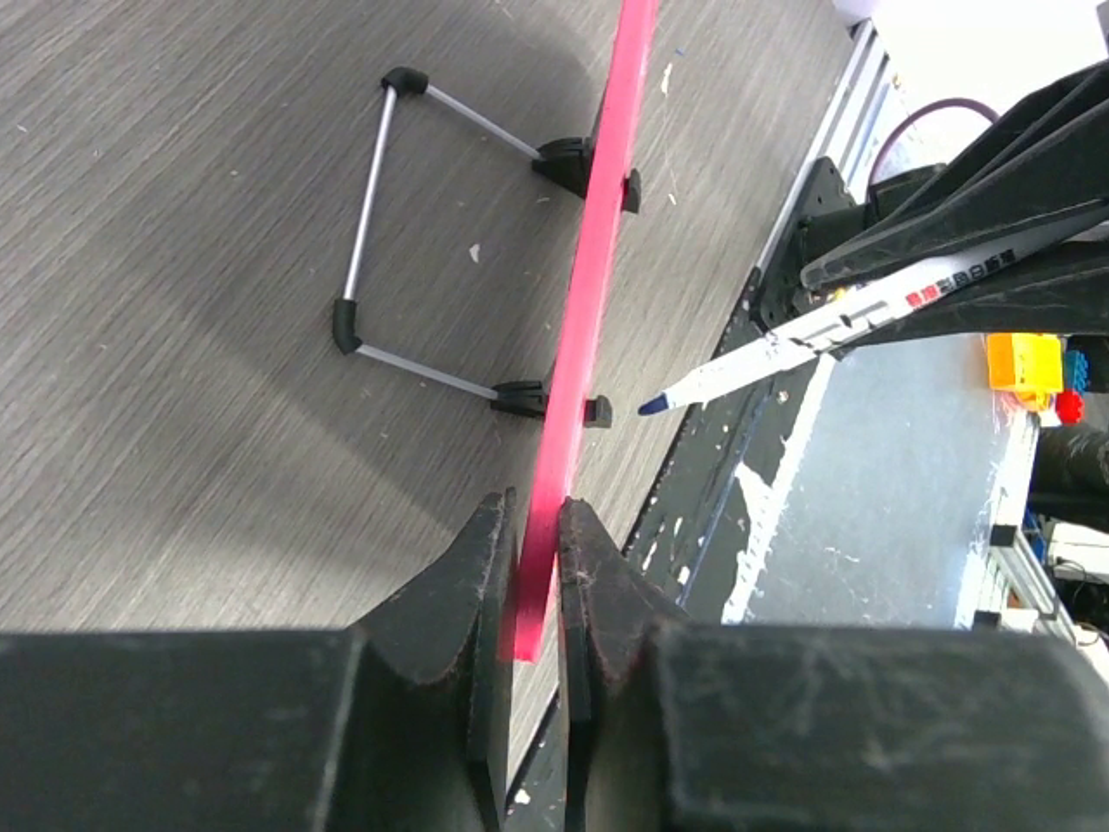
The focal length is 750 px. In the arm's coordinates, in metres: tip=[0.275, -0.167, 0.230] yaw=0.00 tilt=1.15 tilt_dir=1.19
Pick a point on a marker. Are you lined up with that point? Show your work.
Marker: at (914, 286)
Spot straight below the gripper: (212, 517)
Offset right in the picture: about 0.079 m
Offset up in the picture: about 0.051 m
Picture right, in the arm's axes = (cos(yaw), sin(yaw)) = (cos(0.00), sin(0.00)) = (1.000, 0.000)
Picture up, in the arm's axes = (-sin(yaw), cos(yaw)) = (0.000, 1.000)
Move = offset right * picture right + offset up * picture up = 0.079 * (1.000, 0.000) + 0.051 * (0.000, 1.000) = (0.079, 0.051) m
New position = tip + move = (0.275, -0.167) + (0.079, 0.051) = (0.354, -0.116) m
Distance to move = sqrt(0.079^2 + 0.051^2) = 0.094 m
Lined up (within 0.02 m)? 0.094 >= 0.02, so no
